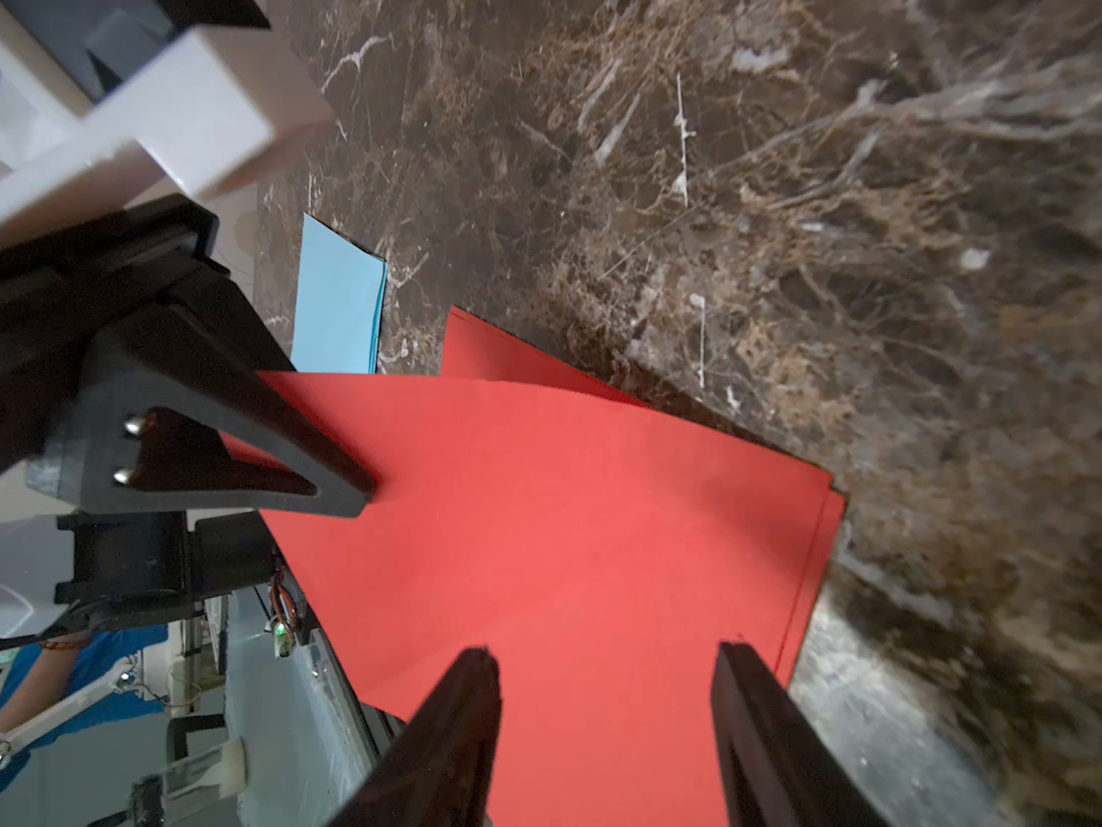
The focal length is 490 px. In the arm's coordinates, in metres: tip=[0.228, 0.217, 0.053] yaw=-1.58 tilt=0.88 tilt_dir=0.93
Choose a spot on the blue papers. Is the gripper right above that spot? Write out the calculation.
Blue papers: at (336, 300)
Spot straight below the gripper: (729, 603)
Offset right in the image ≈ -0.319 m
Offset up in the image ≈ 0.114 m
Image right, in the arm's axes = (cos(yaw), sin(yaw)) = (cos(-1.58), sin(-1.58)) = (-0.009, -1.000)
Image up, in the arm's axes = (-sin(yaw), cos(yaw)) = (1.000, -0.009)
Move = offset right × image right + offset up × image up = -0.319 × (-0.009, -1.000) + 0.114 × (1.000, -0.009) = (0.117, 0.318) m
Target = tip + move = (0.228, 0.217) + (0.117, 0.318) = (0.345, 0.535) m
Distance to move = √(0.117² + 0.318²) = 0.339 m
Lined up (within 0.02 m)? 0.339 ≥ 0.02, so no
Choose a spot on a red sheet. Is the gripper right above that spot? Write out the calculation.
Red sheet: at (589, 526)
Spot straight below the gripper: (729, 603)
Offset right in the image ≈ -0.042 m
Offset up in the image ≈ 0.013 m
Image right, in the arm's axes = (cos(yaw), sin(yaw)) = (cos(-1.58), sin(-1.58)) = (-0.009, -1.000)
Image up, in the arm's axes = (-sin(yaw), cos(yaw)) = (1.000, -0.009)
Move = offset right × image right + offset up × image up = -0.042 × (-0.009, -1.000) + 0.013 × (1.000, -0.009) = (0.013, 0.042) m
Target = tip + move = (0.228, 0.217) + (0.013, 0.042) = (0.241, 0.259) m
Distance to move = √(0.013² + 0.042²) = 0.044 m
Lined up (within 0.02 m)? 0.044 ≥ 0.02, so no
